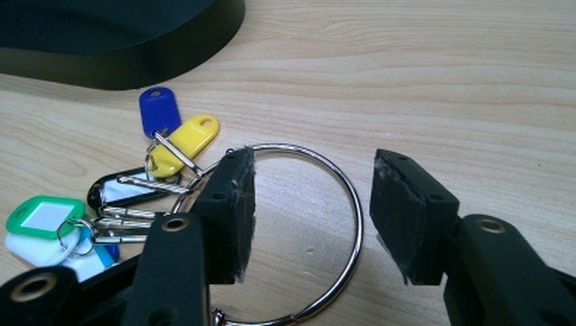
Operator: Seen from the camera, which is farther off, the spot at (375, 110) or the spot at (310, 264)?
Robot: The spot at (375, 110)
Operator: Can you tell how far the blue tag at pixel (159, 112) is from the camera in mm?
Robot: About 182 mm
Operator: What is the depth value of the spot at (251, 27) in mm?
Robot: About 226 mm
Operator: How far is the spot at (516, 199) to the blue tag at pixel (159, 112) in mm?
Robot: About 188 mm
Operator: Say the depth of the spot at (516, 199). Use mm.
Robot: About 125 mm
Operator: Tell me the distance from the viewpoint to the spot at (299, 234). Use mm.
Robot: About 131 mm
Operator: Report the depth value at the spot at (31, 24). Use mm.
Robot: About 280 mm
